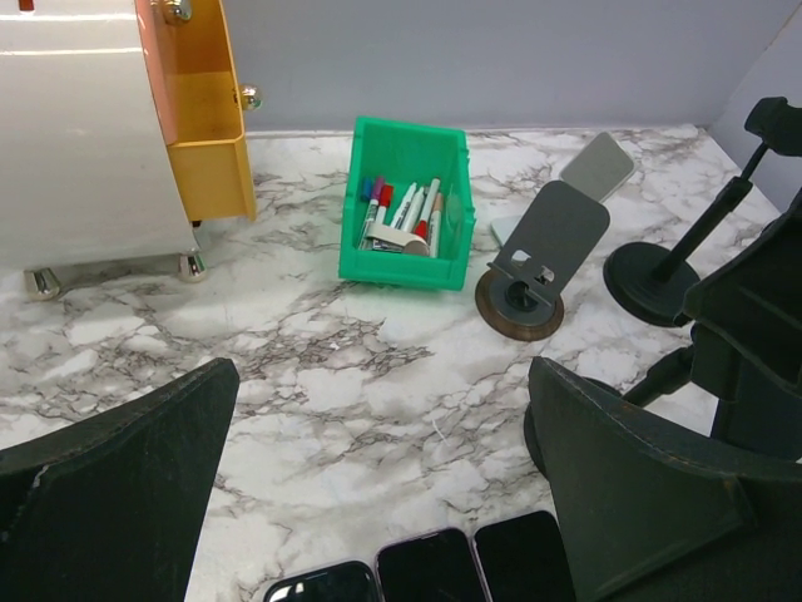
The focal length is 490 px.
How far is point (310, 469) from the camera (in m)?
0.38
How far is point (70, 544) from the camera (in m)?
0.07
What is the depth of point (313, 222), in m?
0.53
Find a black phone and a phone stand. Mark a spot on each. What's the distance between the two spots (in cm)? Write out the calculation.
Black phone: at (519, 551), depth ~ 36.2 cm
Phone stand: at (569, 213), depth ~ 42.8 cm
Offset in the image plane ~ 26.9 cm
Depth offset = 42.8 - 36.2 = 6.6 cm
Straight-line distance = sqrt(offset in the image plane**2 + depth offset**2) = sqrt(26.9**2 + 6.6**2) = 27.7 cm
